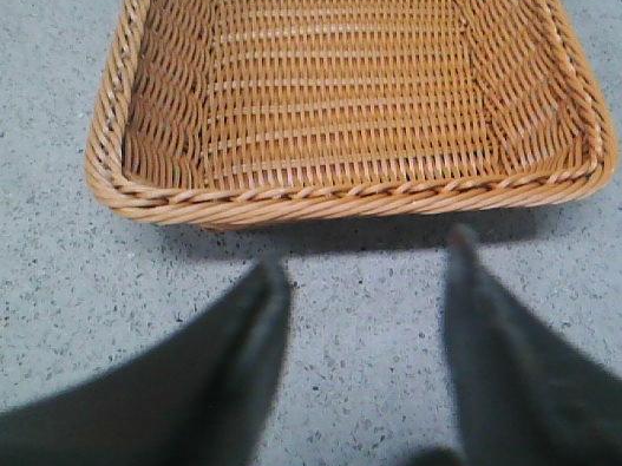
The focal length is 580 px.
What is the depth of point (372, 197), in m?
0.249
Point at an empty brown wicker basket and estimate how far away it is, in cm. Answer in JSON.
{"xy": [354, 190], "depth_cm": 24.9}
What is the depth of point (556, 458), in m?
0.069
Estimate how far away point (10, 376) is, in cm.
26.1
